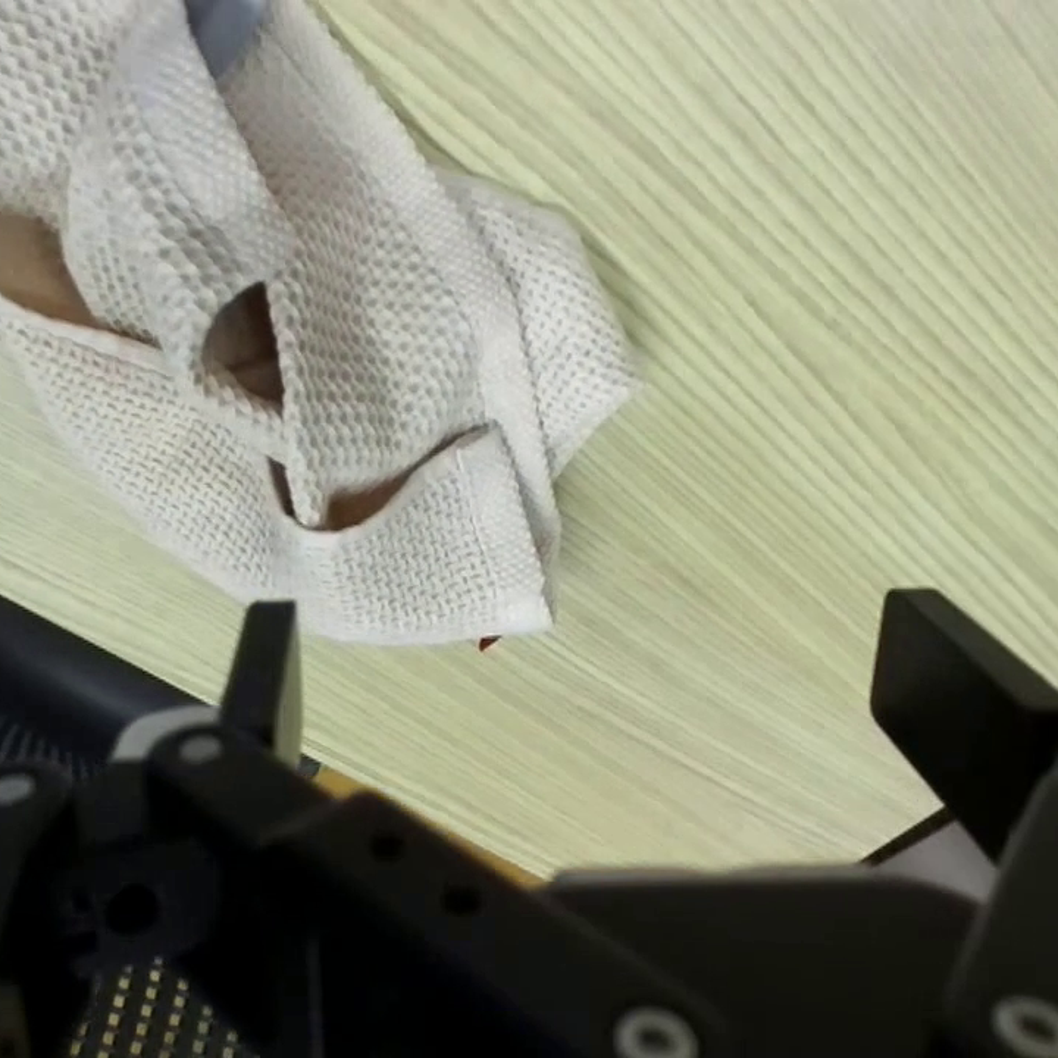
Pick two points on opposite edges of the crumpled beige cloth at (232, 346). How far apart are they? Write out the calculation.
Actual size ≈ 15.4 cm
Edge pixels: (111, 491), (409, 136)
Size in the image = √((409 - 111)² + (491 - 136)²) = 463 px
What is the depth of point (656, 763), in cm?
48.8
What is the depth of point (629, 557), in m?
0.420
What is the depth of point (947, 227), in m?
0.349
